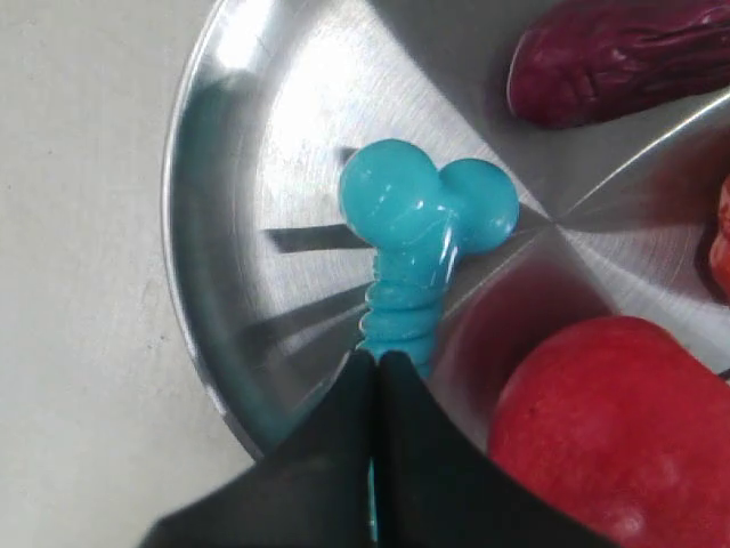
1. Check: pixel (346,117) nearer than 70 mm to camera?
No
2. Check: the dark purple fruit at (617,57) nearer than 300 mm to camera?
Yes
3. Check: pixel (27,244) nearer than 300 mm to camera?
Yes
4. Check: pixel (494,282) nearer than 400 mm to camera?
Yes
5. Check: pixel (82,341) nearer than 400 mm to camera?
Yes
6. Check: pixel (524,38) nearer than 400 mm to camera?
Yes
